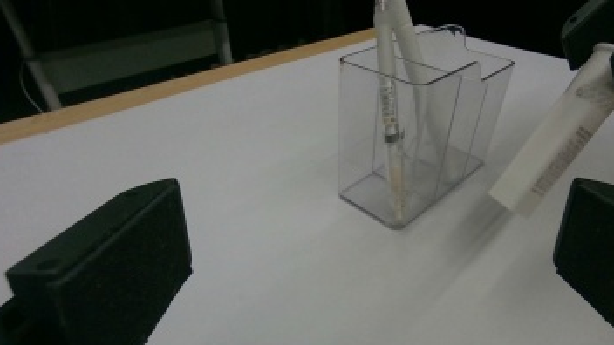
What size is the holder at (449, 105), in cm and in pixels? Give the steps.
True size ≈ 13.4 cm
Opposite edges: (426, 30), (426, 209)
Size in pixels = 209 − 30 = 179 px
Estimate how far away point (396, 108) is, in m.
0.209
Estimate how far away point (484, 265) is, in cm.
23.7
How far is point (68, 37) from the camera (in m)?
1.410
